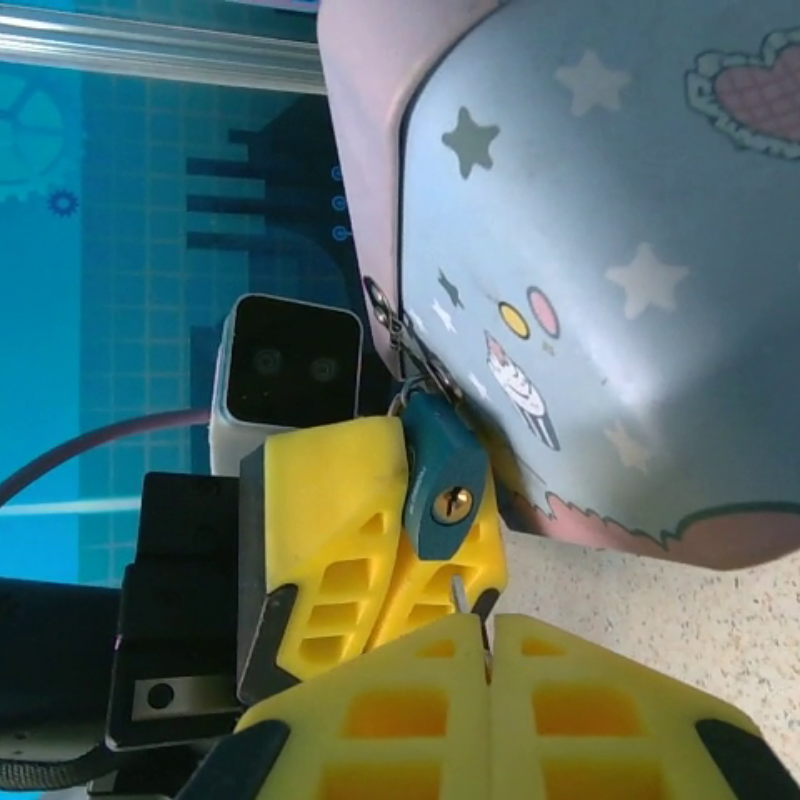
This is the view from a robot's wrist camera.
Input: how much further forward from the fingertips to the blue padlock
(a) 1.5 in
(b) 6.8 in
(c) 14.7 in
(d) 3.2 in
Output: a
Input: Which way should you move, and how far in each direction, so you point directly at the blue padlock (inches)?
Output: Left: 0.3 in, up: 0.4 in
